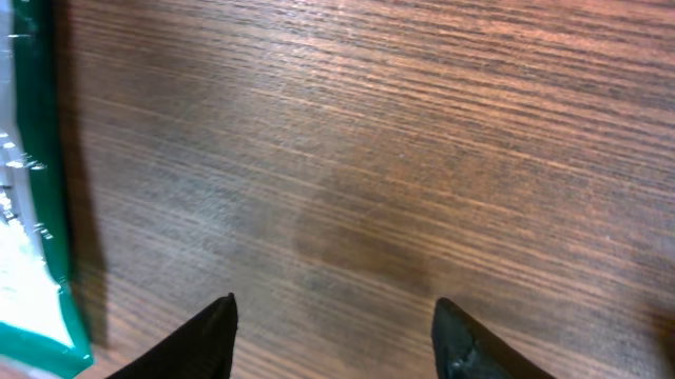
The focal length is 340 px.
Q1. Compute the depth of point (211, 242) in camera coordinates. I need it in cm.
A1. 12.4 cm

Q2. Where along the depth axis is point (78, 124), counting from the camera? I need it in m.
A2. 0.128 m

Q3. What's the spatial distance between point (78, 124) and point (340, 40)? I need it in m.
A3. 0.107 m

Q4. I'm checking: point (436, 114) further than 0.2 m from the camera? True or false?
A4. false

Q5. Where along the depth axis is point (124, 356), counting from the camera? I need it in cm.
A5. 16.1 cm

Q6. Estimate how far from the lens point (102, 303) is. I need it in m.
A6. 0.155 m

